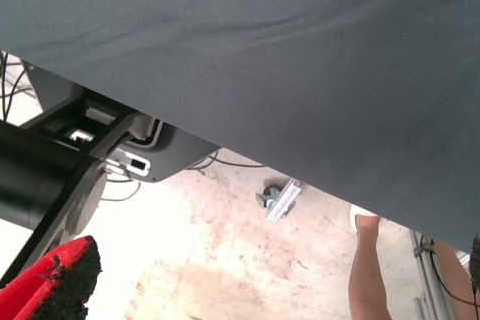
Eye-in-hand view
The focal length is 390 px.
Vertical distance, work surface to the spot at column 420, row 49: 0 cm
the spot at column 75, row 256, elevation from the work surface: 14 cm
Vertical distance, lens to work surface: 19 cm
